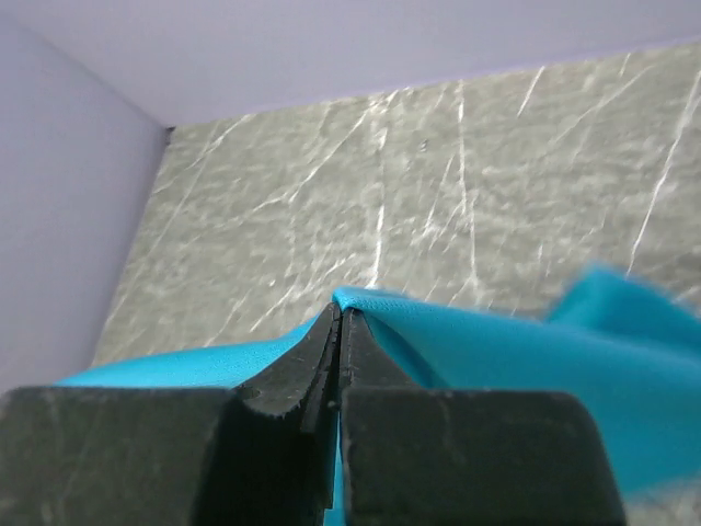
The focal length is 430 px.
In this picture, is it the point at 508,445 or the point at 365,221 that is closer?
the point at 508,445

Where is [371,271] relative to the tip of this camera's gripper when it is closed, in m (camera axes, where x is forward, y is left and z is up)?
(0.340, -0.019, 0.007)

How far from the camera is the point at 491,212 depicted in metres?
0.445

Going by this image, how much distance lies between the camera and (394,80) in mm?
550

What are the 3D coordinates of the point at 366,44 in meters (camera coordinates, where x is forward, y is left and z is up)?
(0.503, -0.008, 0.254)

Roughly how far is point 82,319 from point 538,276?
0.705 metres

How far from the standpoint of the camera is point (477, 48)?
472 millimetres

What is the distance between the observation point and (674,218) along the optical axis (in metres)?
0.365

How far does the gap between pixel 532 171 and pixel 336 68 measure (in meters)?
0.284

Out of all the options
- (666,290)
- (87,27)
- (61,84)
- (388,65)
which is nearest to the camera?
(666,290)

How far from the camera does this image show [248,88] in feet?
2.100

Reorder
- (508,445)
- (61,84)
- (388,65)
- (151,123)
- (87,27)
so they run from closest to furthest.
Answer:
(508,445), (388,65), (87,27), (61,84), (151,123)

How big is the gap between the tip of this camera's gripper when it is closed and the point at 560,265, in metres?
0.313

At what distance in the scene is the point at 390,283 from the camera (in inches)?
18.64

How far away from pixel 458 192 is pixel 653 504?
317mm

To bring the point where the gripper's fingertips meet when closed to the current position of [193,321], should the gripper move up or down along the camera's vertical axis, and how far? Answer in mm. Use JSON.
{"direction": "down", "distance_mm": 66}

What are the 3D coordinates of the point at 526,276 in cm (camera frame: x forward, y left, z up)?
(40.8, -15.8, -1.5)

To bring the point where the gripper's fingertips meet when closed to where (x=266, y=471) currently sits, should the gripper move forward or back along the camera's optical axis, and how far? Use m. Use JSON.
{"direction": "back", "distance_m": 0.102}

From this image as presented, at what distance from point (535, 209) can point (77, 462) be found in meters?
0.443

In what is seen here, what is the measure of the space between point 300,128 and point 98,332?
0.492 m

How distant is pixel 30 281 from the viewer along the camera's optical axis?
0.642m

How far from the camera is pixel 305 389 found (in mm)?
77

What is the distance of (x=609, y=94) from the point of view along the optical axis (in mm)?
425

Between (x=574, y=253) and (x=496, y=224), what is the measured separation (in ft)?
0.260

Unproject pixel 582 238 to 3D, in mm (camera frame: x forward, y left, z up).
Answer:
(395, -205, 21)

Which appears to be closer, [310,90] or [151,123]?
[310,90]

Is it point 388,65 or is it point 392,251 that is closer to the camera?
point 392,251
